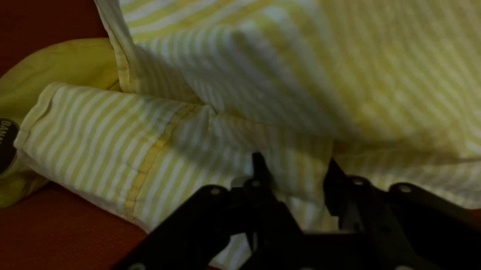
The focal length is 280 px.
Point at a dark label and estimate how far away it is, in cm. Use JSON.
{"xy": [9, 128], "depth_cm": 22.8}
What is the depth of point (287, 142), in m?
0.136
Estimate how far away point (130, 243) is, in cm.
22.2
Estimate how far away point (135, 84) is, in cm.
24.0
